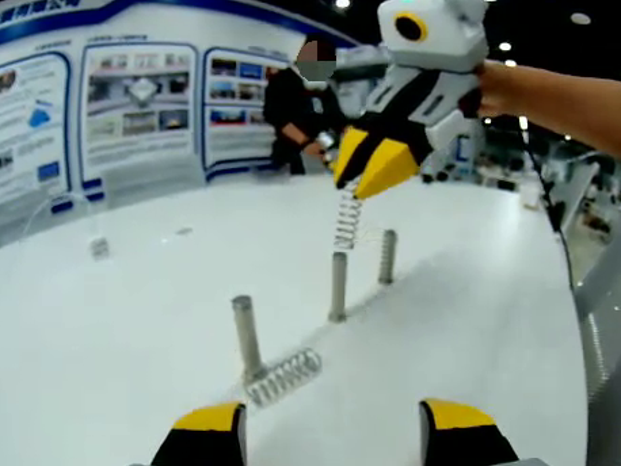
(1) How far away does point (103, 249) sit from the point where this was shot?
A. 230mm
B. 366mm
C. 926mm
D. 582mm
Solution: B
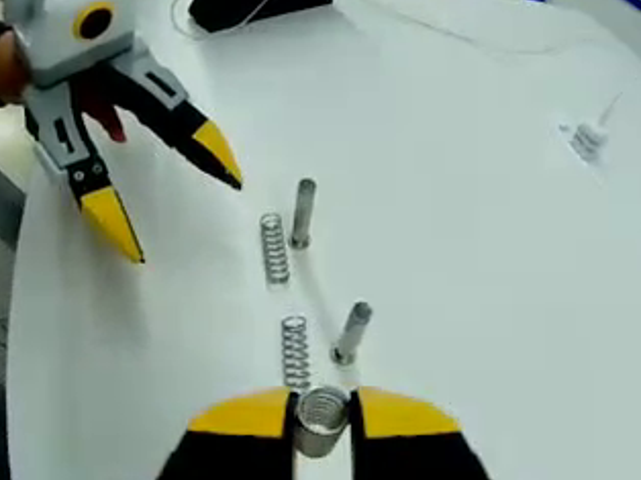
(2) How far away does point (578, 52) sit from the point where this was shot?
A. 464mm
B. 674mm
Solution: B
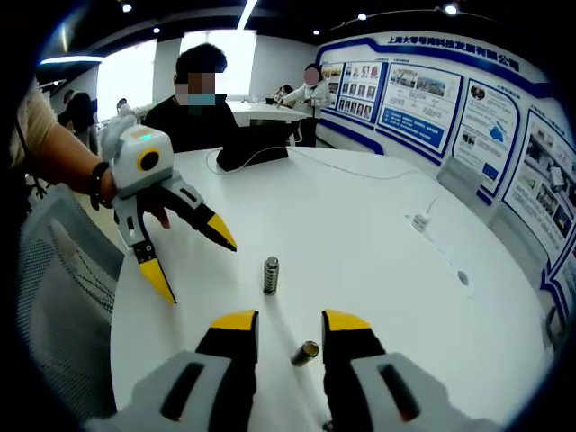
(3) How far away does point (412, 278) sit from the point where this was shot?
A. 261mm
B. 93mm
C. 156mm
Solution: A
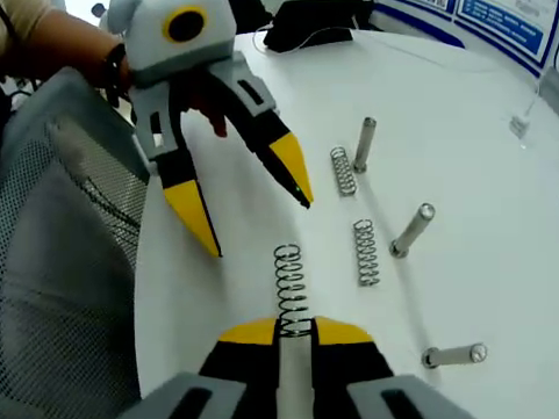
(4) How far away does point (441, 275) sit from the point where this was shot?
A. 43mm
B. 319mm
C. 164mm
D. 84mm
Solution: C
